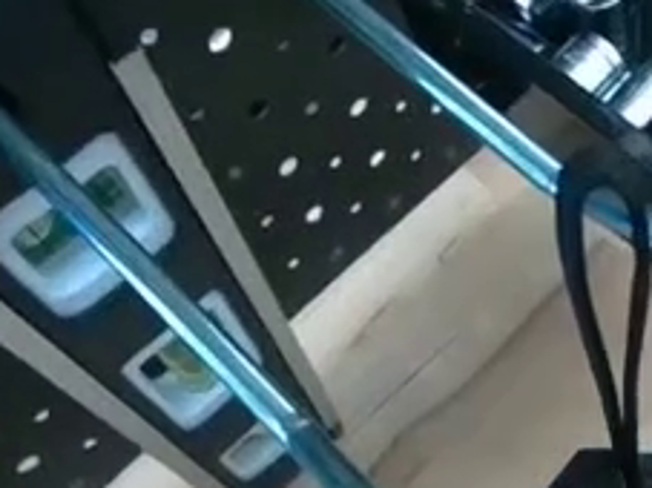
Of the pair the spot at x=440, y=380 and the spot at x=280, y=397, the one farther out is the spot at x=440, y=380.
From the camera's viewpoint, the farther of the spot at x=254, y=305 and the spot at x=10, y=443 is the spot at x=10, y=443.
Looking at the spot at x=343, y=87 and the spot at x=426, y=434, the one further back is the spot at x=426, y=434.
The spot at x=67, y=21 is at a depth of 12.1 cm.
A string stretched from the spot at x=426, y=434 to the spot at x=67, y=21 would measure 21.3 cm.
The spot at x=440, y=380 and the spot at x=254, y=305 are 12.9 cm apart.
